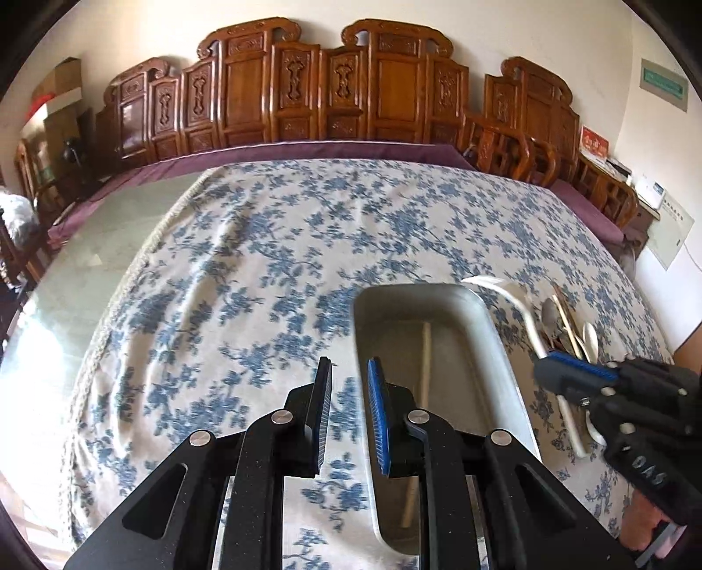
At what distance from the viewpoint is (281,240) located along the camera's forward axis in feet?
1.167

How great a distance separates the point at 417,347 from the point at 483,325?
0.068 metres

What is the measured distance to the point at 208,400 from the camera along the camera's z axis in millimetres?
206

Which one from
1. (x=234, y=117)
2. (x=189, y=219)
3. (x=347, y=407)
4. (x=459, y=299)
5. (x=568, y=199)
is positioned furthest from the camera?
(x=234, y=117)

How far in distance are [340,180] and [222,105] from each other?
1.003m

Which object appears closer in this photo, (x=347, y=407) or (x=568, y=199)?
(x=347, y=407)

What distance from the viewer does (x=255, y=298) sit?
288mm

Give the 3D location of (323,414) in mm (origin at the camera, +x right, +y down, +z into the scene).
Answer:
(-9, 40, 86)

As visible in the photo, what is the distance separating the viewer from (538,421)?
0.198 meters

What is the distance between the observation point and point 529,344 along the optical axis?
25.9 centimetres

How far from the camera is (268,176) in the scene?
49.1 centimetres

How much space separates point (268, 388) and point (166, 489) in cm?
17.9

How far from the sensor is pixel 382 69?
0.884 metres

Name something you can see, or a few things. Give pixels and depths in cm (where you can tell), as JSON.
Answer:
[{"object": "fork", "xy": [519, 307]}, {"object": "metal tray", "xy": [496, 346], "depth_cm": 20.1}]

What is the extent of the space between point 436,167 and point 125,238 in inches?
27.90

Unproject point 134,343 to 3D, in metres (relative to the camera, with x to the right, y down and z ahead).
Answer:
(-0.245, 0.050, 0.230)

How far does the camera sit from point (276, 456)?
65 mm

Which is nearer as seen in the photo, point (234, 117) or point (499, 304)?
point (499, 304)
